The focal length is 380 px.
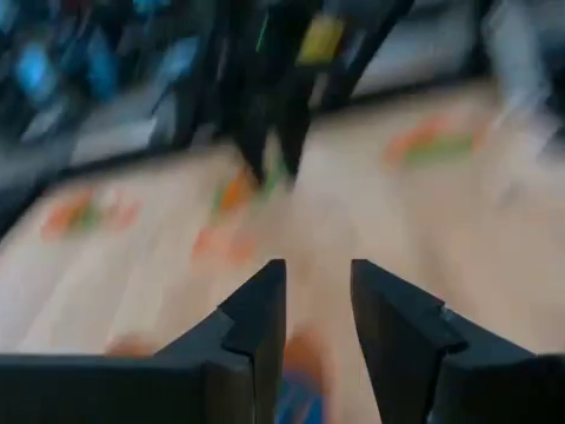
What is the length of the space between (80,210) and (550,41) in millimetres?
736

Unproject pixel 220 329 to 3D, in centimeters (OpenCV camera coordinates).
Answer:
(-1.0, 2.0, 6.5)

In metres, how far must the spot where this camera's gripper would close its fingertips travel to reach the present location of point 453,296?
0.21

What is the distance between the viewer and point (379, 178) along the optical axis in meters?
0.43

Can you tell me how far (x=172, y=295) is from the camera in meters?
0.36

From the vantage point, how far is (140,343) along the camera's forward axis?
325mm

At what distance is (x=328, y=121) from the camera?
0.58 metres

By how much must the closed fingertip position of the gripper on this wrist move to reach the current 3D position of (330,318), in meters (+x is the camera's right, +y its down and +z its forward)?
(0.026, 0.062, 0.185)

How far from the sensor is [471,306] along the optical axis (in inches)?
10.58

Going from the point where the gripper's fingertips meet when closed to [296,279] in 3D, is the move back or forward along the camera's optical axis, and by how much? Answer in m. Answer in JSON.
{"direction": "forward", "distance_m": 0.229}

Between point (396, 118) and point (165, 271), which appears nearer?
point (165, 271)

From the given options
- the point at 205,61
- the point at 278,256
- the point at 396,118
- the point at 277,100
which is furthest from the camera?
the point at 396,118

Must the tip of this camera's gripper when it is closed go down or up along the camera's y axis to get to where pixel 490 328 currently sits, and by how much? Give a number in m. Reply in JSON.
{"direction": "down", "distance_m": 0.058}

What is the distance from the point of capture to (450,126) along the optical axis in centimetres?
48.3

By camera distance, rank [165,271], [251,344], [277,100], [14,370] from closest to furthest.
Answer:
[14,370] → [251,344] → [277,100] → [165,271]

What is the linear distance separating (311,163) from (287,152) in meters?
0.17

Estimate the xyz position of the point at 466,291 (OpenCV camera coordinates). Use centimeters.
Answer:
(13.7, 5.9, 28.1)

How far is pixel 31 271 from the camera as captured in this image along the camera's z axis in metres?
0.47

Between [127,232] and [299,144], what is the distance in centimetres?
26.3

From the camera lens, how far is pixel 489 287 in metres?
0.28

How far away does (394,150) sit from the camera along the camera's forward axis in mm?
470

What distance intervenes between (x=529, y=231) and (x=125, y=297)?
0.37m

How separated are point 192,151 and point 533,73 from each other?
0.52 meters

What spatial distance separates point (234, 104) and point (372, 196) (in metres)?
0.17

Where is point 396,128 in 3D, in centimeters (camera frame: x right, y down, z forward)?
(15.4, -11.2, 51.5)

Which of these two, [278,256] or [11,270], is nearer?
[278,256]

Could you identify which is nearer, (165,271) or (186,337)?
(186,337)
